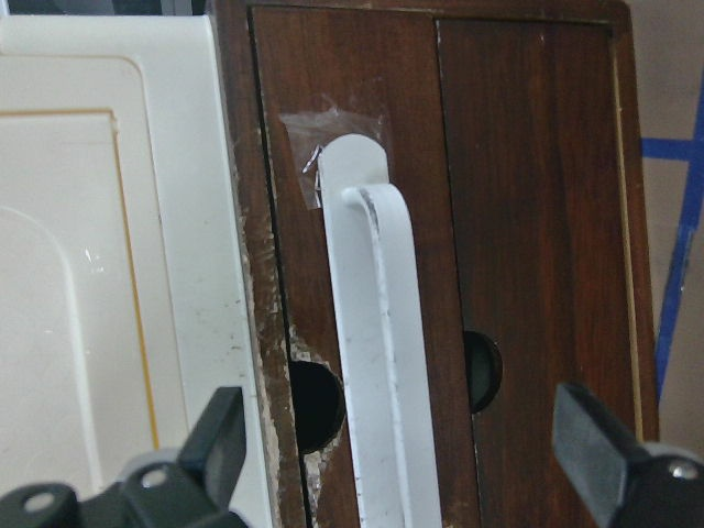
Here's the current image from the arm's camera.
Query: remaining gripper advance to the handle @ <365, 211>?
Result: That'd be 5.5 centimetres.
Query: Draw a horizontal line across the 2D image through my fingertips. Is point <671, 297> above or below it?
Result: Point <671, 297> appears above the fingertips in the 2D image.
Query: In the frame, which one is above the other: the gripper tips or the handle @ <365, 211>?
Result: In the frame, the handle @ <365, 211> is above the gripper tips.
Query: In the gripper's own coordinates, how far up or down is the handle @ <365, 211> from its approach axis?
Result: Move 4.8 centimetres up.
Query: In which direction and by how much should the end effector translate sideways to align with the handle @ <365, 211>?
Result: Just about 1.1 centimetres left.
